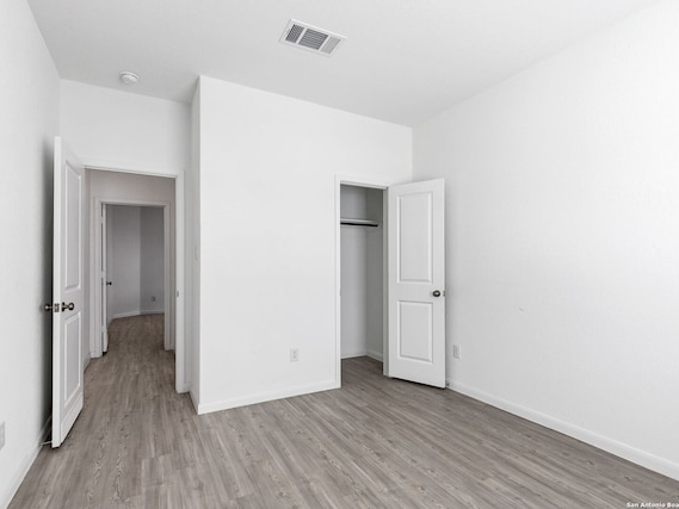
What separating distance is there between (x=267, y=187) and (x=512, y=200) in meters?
2.11

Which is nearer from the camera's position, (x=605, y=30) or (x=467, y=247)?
(x=605, y=30)

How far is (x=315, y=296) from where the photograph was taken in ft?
12.0

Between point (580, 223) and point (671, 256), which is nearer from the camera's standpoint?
point (671, 256)

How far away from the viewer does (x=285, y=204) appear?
352 centimetres

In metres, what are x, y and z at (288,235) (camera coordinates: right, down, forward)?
(-0.47, -0.18, 3.52)

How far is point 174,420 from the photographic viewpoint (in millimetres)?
2969

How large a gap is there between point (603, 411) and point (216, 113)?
12.0 ft

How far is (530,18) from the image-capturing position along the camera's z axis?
2389 mm

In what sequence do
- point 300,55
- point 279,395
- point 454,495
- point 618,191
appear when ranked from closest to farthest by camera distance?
point 454,495
point 618,191
point 300,55
point 279,395

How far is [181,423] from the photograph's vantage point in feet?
9.51

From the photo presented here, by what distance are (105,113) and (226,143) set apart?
113 cm

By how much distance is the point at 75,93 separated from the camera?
10.8 feet

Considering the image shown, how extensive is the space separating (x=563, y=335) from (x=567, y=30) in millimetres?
2107

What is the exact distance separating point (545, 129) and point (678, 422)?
2087 millimetres

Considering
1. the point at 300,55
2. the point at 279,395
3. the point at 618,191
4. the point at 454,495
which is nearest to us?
the point at 454,495

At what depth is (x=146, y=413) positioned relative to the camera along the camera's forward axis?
3103 millimetres

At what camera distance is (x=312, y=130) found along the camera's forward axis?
12.1ft

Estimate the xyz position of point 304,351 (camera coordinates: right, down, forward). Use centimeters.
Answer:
(-32, 91, 359)

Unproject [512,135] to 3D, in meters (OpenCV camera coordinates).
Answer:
(1.44, -0.99, 3.13)

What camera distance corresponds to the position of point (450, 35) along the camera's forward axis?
8.46 feet

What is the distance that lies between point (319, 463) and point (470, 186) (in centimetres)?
262

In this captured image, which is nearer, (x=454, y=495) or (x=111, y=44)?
(x=454, y=495)
